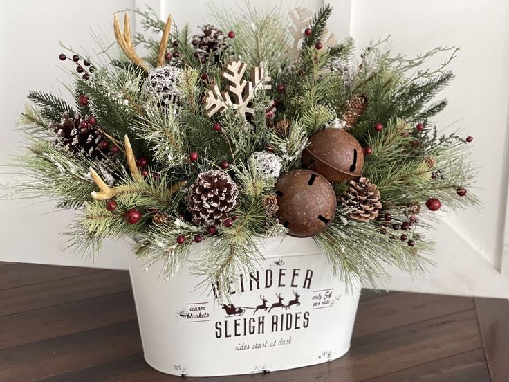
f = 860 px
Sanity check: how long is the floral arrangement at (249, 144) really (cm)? about 61.3 centimetres
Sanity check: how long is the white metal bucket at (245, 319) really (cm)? about 31.3 centimetres
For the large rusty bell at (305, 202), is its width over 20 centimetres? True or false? false
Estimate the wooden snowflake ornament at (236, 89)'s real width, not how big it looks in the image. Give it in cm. about 9.7 centimetres
